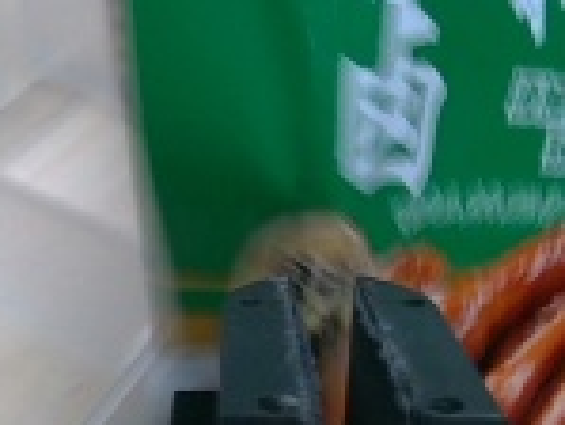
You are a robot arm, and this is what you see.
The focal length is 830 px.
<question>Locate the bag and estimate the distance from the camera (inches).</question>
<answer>396,32, 5 inches</answer>
